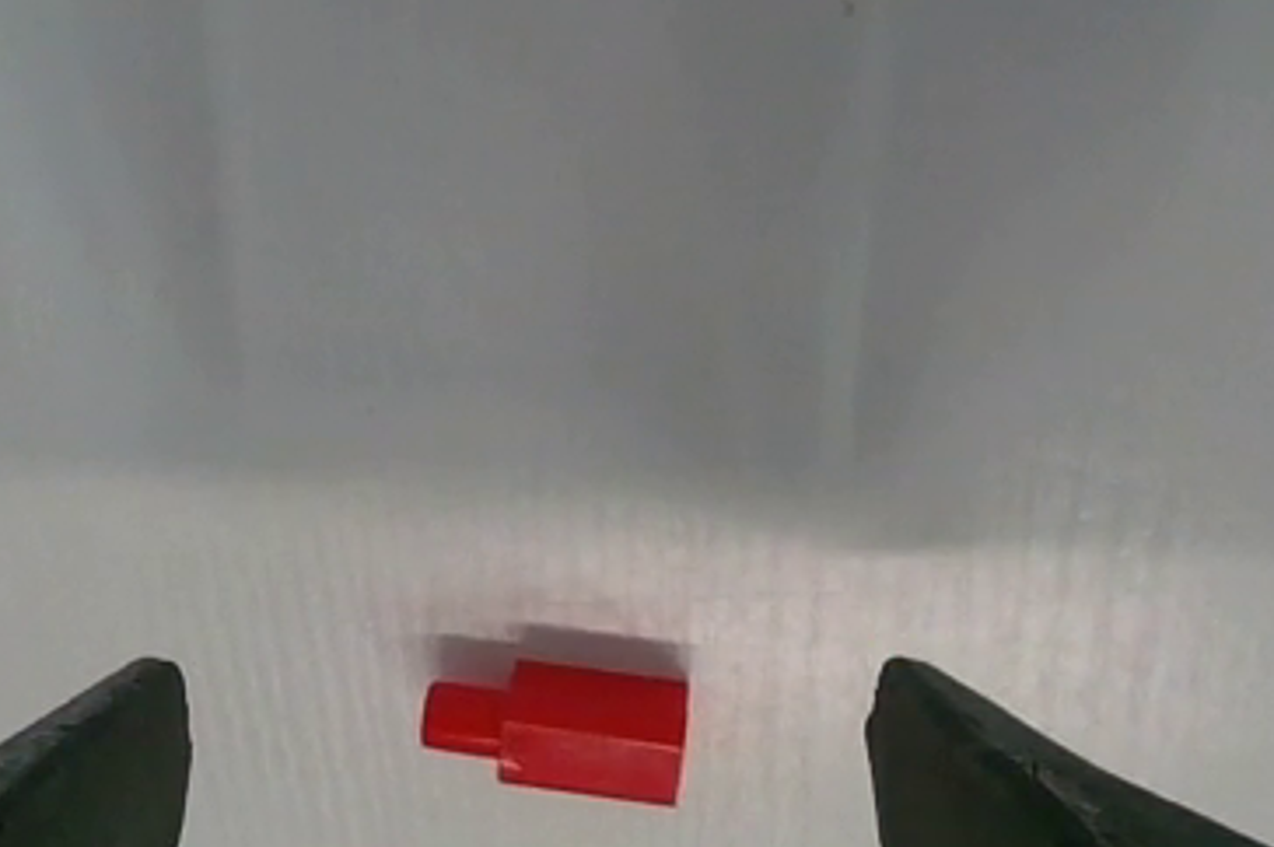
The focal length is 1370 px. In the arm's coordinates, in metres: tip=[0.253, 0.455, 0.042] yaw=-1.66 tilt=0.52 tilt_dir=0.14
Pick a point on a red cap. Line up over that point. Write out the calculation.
Red cap: at (568, 729)
Where the gripper would land: (554, 569)
Error right in the picture ≈ 0.004 m
Error up in the picture ≈ -0.019 m
Picture right, in the arm's axes = (cos(yaw), sin(yaw)) = (cos(-1.66), sin(-1.66)) = (-0.089, -0.996)
Picture up, in the arm's axes = (-sin(yaw), cos(yaw)) = (0.996, -0.089)
Move = error right × picture right + error up × picture up = 0.004 × (-0.089, -0.996) + (-0.019) × (0.996, -0.089) = (-0.019, -0.002) m
New position = tip + move = (0.253, 0.455) + (-0.019, -0.002) = (0.234, 0.453) m
Distance to move = √((-0.019)² + (-0.002)²) = 0.019 m
Lined up before the move (within 0.02 m)? 0.019 < 0.02, so yes
